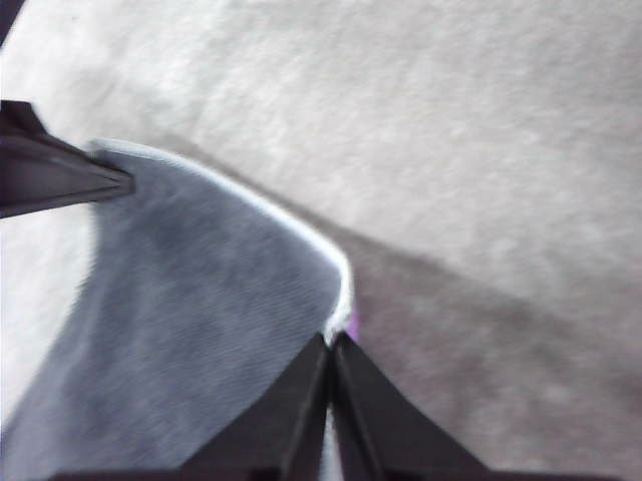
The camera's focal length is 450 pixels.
camera range gap the spot at pixel column 158, row 338 over the spot at pixel column 374, row 287 = 5.8 cm
the spot at pixel column 449, row 278 to the spot at pixel column 374, row 287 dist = 2.7 cm
direct distance the spot at pixel column 158, row 338–the spot at pixel column 27, row 15 = 57.8 cm
real distance the spot at pixel column 622, row 234 to the spot at pixel column 492, row 312 = 4.0 cm
